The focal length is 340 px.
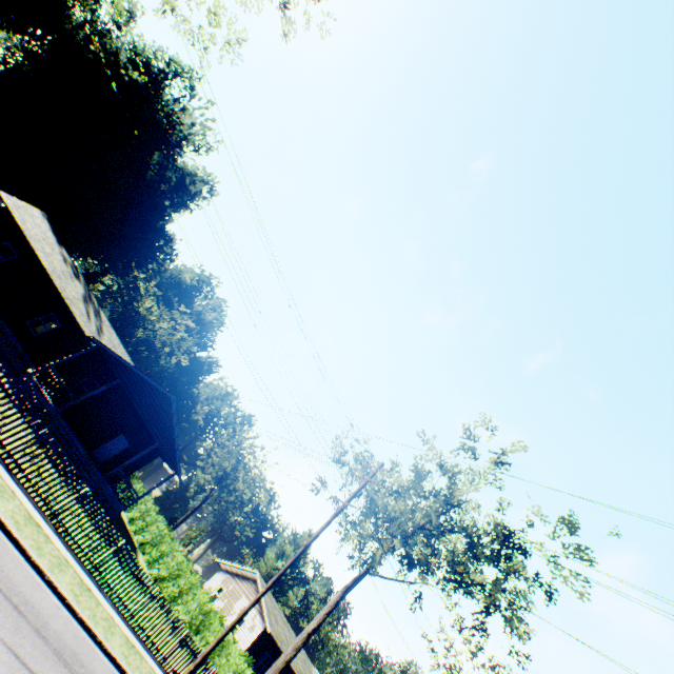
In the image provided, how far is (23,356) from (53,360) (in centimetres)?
155

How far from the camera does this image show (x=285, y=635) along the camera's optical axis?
109 ft

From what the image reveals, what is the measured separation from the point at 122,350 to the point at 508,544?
108 feet

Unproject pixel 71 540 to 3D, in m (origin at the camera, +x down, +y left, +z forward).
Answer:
(6.94, 9.06, 11.48)

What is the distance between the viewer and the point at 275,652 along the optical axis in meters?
30.5

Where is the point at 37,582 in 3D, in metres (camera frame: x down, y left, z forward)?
(5.79, 7.06, 7.94)

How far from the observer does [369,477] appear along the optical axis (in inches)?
688

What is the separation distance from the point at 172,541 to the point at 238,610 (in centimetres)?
1172

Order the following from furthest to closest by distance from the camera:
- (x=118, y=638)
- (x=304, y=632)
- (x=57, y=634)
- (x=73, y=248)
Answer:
1. (x=73, y=248)
2. (x=304, y=632)
3. (x=118, y=638)
4. (x=57, y=634)

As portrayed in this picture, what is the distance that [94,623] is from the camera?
30.3 ft

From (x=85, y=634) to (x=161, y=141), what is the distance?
183 feet

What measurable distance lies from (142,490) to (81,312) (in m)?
21.0

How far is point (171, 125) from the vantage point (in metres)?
48.2

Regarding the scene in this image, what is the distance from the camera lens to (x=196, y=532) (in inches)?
2677

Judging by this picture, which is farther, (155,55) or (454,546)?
(155,55)

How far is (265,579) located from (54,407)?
225 ft

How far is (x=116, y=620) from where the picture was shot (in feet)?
36.5

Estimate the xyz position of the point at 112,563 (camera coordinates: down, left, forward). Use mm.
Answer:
(8229, 8152, 12219)

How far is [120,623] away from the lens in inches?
446

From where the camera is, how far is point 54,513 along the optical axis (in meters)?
11.2

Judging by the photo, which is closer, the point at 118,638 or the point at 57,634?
the point at 57,634

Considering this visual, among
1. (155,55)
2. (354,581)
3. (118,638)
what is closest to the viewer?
(118,638)
